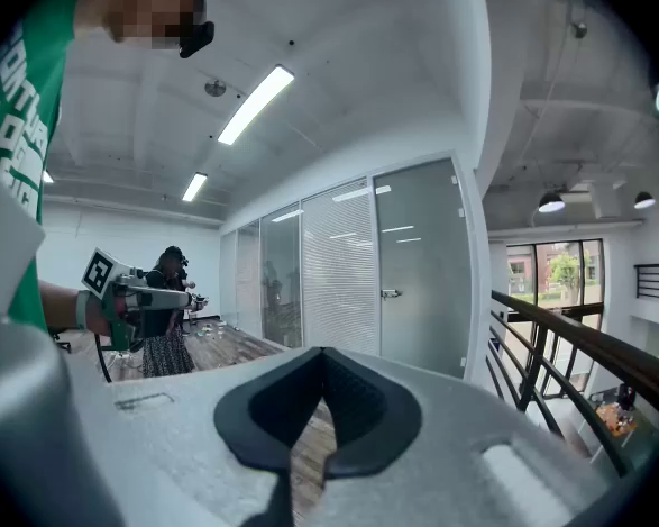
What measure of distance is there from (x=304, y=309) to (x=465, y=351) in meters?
1.921

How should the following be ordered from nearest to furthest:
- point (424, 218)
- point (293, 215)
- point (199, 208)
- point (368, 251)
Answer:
point (424, 218), point (368, 251), point (293, 215), point (199, 208)

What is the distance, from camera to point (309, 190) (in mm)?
2271

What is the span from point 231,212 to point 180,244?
163.3 cm

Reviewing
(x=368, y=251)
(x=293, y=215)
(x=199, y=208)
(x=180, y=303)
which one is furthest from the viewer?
(x=199, y=208)

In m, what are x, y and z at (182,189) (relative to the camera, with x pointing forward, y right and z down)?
(3.351, -3.842, -1.942)

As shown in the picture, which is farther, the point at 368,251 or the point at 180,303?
the point at 368,251

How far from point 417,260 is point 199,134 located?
12.322ft

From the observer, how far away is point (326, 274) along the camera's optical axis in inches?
82.67

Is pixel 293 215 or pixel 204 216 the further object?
pixel 204 216

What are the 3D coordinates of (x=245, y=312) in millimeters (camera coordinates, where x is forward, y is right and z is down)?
(3245, -1757, 1042)

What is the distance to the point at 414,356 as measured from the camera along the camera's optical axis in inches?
58.00

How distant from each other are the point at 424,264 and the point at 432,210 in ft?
1.693

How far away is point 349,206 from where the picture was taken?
1923 mm

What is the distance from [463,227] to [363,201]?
1.050 m

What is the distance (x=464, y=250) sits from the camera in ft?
4.161

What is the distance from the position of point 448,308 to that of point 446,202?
966mm

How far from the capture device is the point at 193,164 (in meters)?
2.672

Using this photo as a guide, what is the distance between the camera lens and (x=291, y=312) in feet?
8.010

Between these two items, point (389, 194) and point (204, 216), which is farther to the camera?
point (204, 216)

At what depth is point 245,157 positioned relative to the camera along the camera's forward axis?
111.68 inches

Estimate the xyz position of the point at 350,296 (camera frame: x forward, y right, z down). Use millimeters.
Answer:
(1897, 243, 371)

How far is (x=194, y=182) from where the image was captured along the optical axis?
223.2 cm
